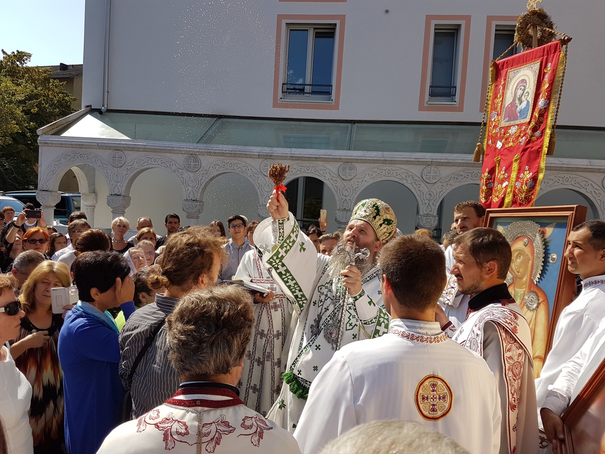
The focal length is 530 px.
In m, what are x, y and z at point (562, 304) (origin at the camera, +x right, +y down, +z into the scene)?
(1.50, 0.45, 3.05)

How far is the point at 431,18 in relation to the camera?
1256 cm

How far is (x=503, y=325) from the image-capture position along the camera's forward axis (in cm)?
225

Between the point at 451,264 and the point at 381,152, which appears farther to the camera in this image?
the point at 381,152

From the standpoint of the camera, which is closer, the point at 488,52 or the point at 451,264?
the point at 451,264

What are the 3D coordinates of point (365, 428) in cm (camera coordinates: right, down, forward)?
(10, 32, 84)

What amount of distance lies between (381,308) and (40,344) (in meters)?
1.89

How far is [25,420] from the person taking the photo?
7.64 feet

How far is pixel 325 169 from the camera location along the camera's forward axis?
10.5m

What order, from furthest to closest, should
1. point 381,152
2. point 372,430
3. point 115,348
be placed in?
1. point 381,152
2. point 115,348
3. point 372,430

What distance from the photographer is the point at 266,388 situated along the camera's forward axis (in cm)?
394

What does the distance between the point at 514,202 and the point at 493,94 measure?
4.35 feet

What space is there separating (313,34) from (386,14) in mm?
1887

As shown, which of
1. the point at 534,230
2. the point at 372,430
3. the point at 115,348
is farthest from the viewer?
the point at 534,230

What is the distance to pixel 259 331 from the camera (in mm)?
3998

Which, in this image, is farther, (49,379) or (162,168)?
(162,168)

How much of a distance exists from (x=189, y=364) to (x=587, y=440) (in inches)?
60.5

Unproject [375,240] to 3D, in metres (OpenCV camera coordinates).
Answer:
(0.47, 0.08, 3.43)

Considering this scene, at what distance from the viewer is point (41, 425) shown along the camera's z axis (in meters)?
2.83

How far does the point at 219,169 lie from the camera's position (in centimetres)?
1081

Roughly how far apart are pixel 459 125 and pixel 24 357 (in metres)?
11.1

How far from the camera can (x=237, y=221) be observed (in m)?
7.45

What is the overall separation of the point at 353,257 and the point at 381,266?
4.33ft
